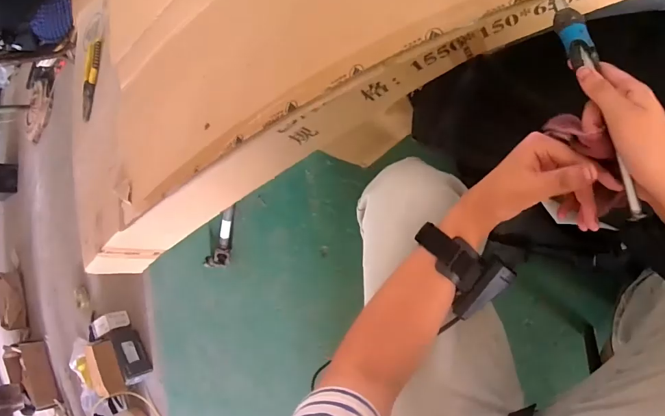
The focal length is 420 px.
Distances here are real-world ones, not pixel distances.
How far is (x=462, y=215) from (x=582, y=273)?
45.7 centimetres

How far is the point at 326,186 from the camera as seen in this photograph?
40.76 inches

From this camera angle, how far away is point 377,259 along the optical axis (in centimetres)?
44.8

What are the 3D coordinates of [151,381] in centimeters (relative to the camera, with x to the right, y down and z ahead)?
(-70.7, 59.4, 135.9)

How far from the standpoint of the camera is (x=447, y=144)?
633 millimetres

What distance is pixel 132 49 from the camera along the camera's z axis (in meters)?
0.665

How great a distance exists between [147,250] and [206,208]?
0.199 metres

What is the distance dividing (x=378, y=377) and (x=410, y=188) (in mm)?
193

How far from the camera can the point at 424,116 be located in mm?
644

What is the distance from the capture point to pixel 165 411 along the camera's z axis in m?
1.336

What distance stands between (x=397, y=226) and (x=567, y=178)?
7.52 inches

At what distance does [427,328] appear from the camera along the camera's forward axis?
37.9cm

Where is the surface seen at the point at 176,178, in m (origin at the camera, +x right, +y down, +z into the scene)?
(-0.219, -0.042, 0.557)

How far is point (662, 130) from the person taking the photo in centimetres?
22.9

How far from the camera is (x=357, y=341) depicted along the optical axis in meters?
0.372

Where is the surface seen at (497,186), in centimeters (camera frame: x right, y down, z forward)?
(13.7, -1.9, 33.5)

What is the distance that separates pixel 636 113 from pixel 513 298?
0.631 metres
